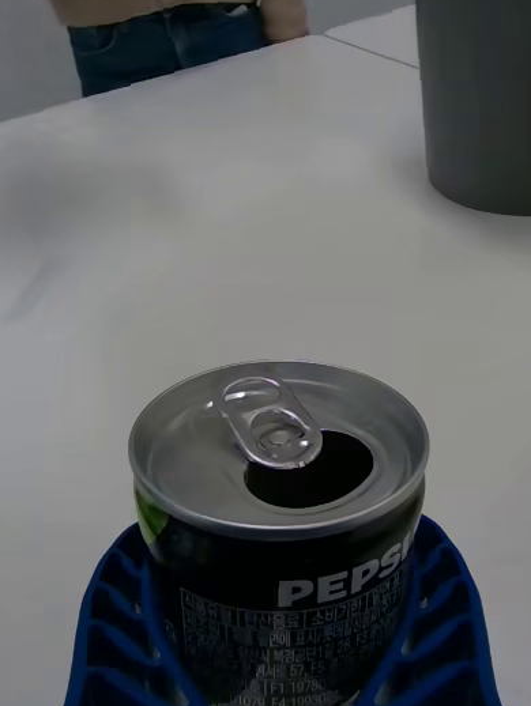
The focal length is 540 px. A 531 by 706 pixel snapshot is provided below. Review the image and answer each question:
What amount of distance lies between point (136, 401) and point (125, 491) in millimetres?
59

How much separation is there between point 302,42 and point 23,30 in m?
1.108

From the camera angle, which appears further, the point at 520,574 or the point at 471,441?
the point at 471,441

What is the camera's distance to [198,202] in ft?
1.565

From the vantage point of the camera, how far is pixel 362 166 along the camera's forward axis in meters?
0.482

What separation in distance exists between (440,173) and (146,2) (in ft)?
2.048

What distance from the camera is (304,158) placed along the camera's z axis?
1.689ft

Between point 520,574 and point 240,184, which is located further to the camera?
point 240,184

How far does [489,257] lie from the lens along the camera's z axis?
0.352 metres

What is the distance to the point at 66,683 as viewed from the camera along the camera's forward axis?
19.8cm

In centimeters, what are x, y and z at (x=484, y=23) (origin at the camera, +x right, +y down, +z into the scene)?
(12.9, -19.5, 30.6)

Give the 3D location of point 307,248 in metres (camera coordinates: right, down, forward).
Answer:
(0.031, -0.077, 0.393)

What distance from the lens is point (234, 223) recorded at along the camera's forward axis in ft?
1.434

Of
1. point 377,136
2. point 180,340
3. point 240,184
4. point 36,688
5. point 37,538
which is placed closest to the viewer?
point 36,688

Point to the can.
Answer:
(285,493)

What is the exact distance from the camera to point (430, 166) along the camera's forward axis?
420mm

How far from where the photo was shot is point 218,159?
542 millimetres

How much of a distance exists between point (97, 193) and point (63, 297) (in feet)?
0.567
